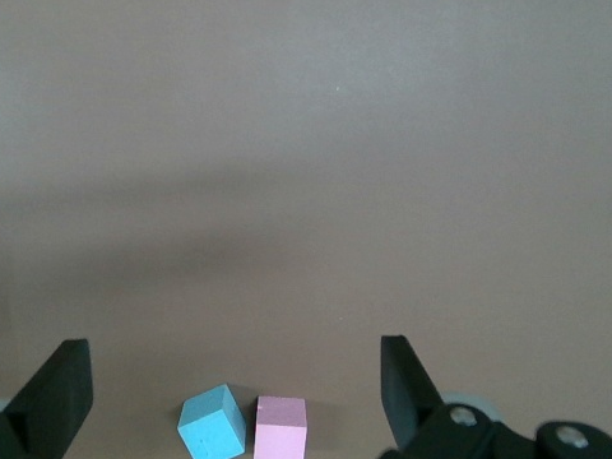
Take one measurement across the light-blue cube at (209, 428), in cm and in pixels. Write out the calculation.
Actual span ≈ 7.4 cm
Edges: (184, 440), (241, 414)
Span in pixels = √((241 - 184)² + (440 - 414)²) = 63 px
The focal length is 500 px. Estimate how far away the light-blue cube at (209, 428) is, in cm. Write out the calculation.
Distance = focal length × actual span / span in pixels = 500 × 7.4 / 63 = 58.7 cm
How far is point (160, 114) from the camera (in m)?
0.590
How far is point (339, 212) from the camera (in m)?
0.598
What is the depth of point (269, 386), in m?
0.626
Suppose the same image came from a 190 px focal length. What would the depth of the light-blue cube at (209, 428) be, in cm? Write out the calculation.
Distance = focal length × actual span / span in pixels = 190 × 7.4 / 63 = 22.3 cm
